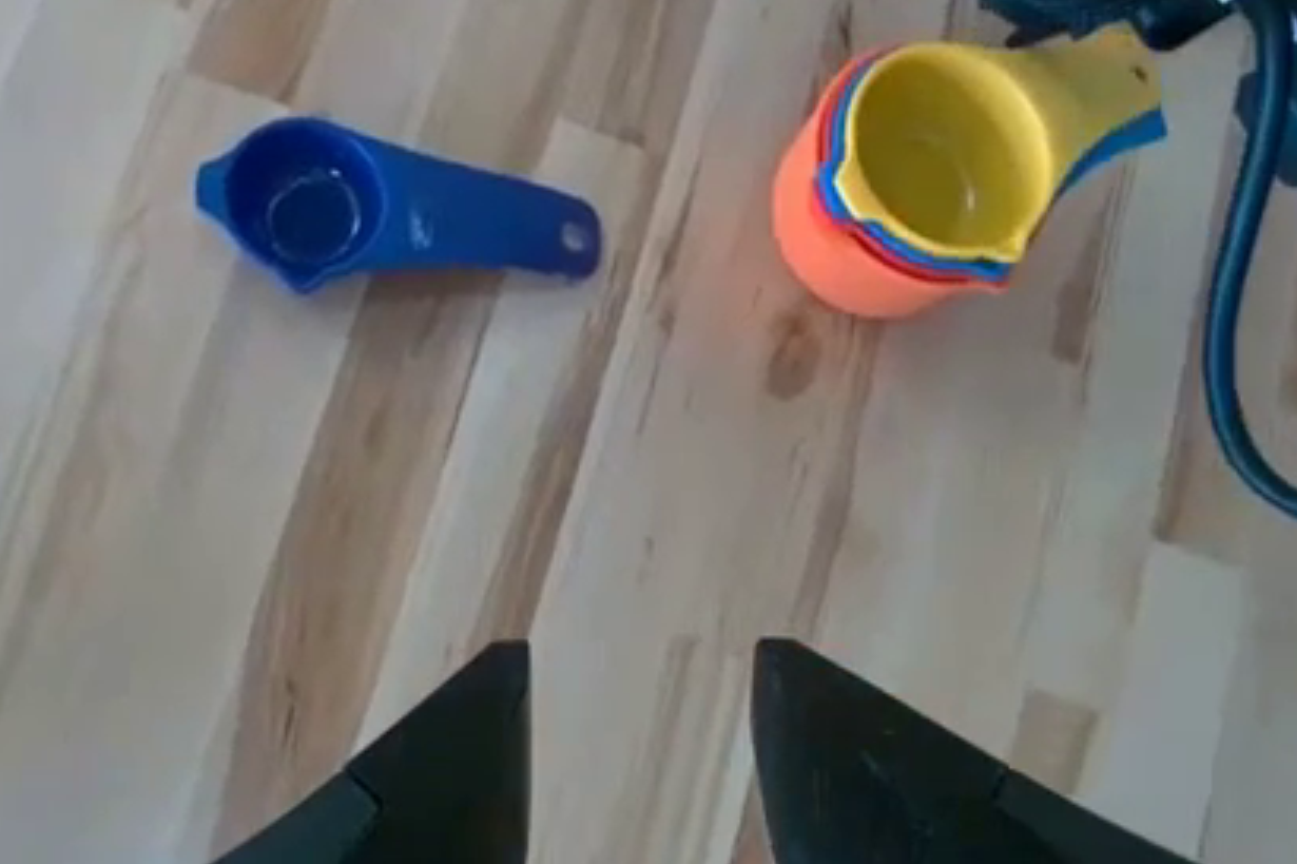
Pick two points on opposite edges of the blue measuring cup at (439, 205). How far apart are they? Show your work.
True size: about 13.3 cm
Edge pixels: (197, 205), (593, 205)
Size in pixels = 593 - 197 = 396 px
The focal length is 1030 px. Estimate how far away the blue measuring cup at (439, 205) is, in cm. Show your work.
Distance = focal length * true size / size in pixels = 1030 * 13.3 / 396 = 34.6 cm
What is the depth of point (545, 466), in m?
0.36
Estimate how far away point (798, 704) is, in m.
0.09
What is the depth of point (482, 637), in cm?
34.5
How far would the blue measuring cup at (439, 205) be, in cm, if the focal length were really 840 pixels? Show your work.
Distance = focal length * true size / size in pixels = 840 * 13.3 / 396 = 28.2 cm
